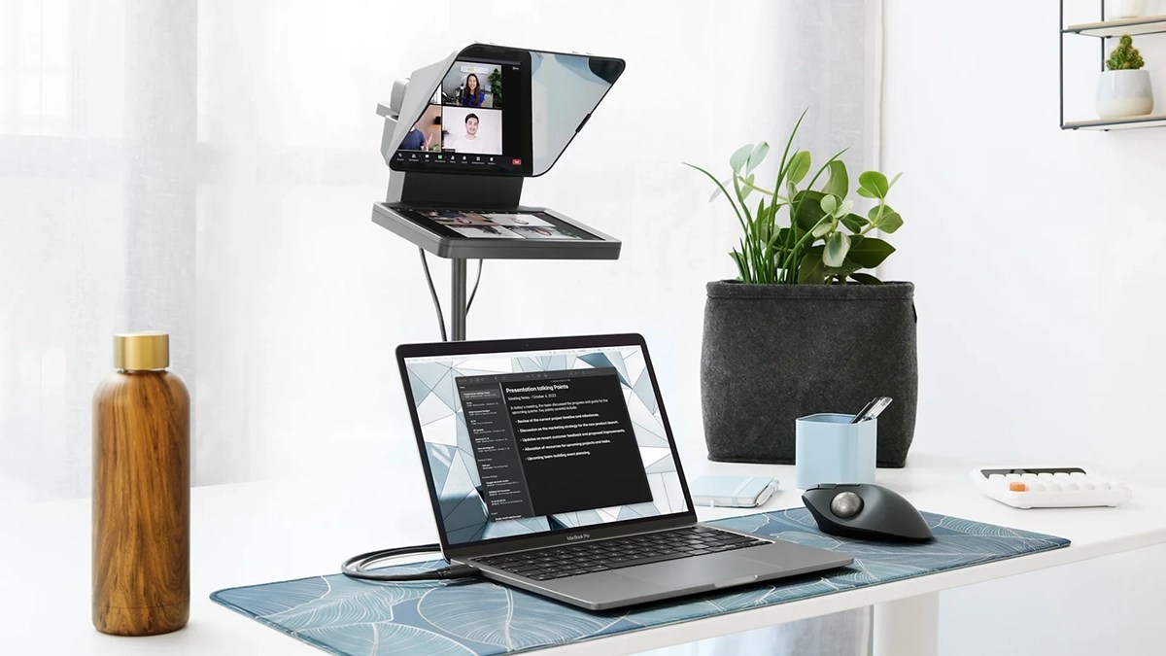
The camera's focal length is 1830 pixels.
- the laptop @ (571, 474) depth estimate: 153 cm
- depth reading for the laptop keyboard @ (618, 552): 146 cm
